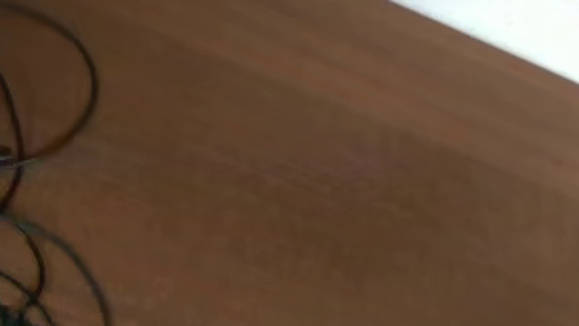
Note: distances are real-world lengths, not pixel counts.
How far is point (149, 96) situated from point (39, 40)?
0.333 ft

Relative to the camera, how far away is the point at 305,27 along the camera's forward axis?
2.006 feet

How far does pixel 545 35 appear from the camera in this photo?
63.4 cm

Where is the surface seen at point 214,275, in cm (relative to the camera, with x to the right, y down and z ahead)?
(-5.6, 8.6, 48.7)

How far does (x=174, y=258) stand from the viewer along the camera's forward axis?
485 mm

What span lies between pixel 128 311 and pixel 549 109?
0.47 m

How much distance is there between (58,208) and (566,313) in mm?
441

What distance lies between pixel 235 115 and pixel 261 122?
0.079ft

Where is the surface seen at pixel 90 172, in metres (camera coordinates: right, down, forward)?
(-0.153, 0.007, 0.498)

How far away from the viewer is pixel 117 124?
0.52 meters

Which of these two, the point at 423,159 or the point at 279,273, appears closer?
the point at 279,273

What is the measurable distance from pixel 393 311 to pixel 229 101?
22.9cm

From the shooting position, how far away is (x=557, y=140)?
2.072 ft

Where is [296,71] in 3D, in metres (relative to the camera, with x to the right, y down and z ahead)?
(0.007, -0.087, 0.586)

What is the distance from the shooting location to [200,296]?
47.8cm

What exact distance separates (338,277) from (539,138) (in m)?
0.28

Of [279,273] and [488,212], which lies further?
[488,212]

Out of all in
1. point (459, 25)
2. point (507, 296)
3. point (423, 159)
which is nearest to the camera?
point (507, 296)

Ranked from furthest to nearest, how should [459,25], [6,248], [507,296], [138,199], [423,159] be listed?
[459,25] → [423,159] → [507,296] → [138,199] → [6,248]

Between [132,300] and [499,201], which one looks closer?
[132,300]

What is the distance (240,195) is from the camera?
520 millimetres

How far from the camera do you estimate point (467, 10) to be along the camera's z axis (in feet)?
2.09

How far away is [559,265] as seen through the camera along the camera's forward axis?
1.857 ft
